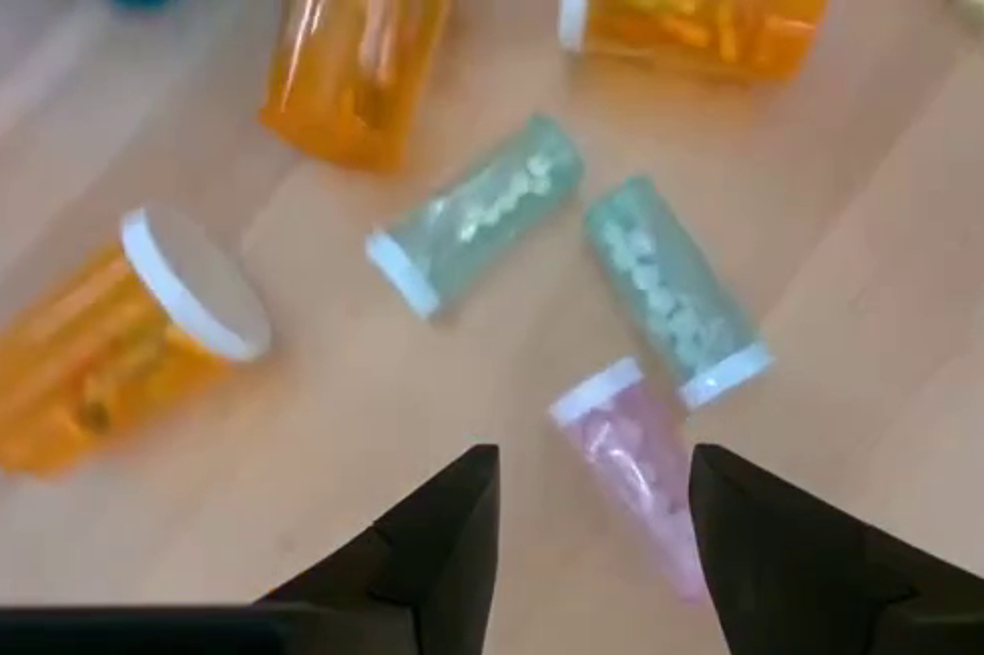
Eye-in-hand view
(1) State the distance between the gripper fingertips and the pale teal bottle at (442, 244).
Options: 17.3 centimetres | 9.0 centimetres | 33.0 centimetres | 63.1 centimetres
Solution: 9.0 centimetres
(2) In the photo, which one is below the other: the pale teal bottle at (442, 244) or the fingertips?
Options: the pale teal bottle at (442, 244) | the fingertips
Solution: the fingertips
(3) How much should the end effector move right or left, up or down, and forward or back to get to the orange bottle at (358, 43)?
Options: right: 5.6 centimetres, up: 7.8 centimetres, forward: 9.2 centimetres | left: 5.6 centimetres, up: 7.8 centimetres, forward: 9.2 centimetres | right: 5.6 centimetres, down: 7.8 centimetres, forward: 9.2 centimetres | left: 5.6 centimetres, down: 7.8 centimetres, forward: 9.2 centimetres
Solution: left: 5.6 centimetres, up: 7.8 centimetres, forward: 9.2 centimetres
